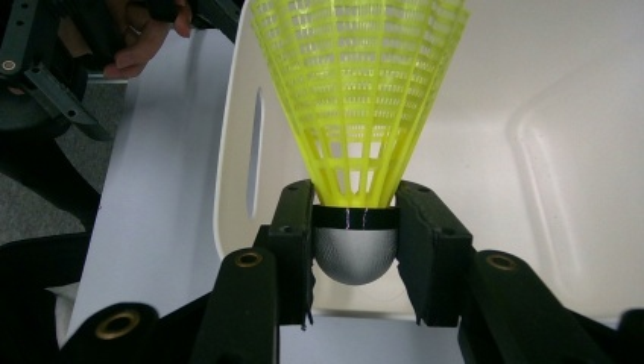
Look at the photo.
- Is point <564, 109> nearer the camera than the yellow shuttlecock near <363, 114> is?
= No
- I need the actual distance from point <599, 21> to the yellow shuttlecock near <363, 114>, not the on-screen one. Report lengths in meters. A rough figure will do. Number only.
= 0.25
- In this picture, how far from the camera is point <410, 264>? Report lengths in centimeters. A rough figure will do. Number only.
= 9
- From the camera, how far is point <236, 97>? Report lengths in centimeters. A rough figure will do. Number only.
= 16
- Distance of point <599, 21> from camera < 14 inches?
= Yes
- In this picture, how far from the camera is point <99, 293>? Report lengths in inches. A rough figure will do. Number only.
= 10
